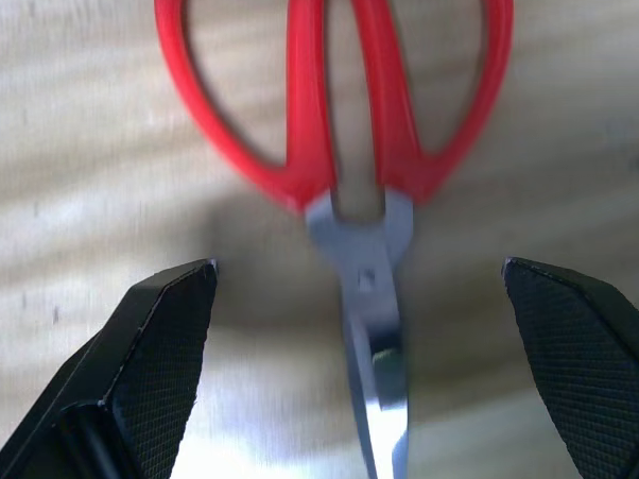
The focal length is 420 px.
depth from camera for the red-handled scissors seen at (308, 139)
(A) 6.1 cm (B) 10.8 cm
B
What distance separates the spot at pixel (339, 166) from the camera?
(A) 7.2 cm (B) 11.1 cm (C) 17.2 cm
B
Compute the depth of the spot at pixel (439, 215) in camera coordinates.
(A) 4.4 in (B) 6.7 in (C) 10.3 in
A
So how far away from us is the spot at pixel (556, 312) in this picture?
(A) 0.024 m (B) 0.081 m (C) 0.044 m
B
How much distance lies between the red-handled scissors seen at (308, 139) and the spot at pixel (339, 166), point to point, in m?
0.011 m
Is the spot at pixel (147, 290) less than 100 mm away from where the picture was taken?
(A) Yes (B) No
A
